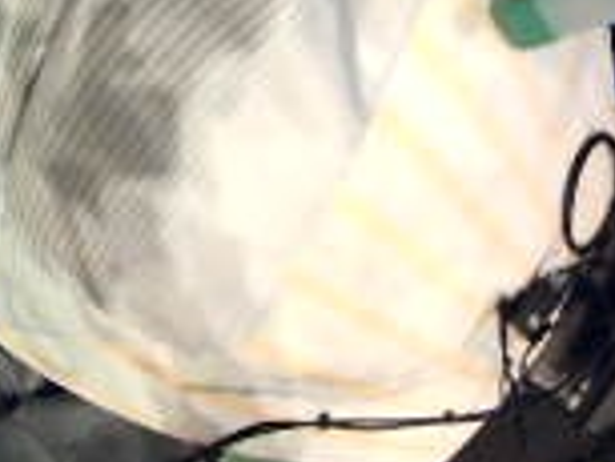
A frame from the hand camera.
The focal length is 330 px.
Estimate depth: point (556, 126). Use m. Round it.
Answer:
0.26 m or so.
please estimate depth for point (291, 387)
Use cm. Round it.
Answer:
Estimated at 28 cm.
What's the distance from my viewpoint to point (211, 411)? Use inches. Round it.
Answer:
Looks like 11 in.
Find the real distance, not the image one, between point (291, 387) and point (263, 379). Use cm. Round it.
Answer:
About 3 cm, straight-line.
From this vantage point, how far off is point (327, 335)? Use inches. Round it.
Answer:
Depth: 11 in.
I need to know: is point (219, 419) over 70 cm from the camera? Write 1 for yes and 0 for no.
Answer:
0
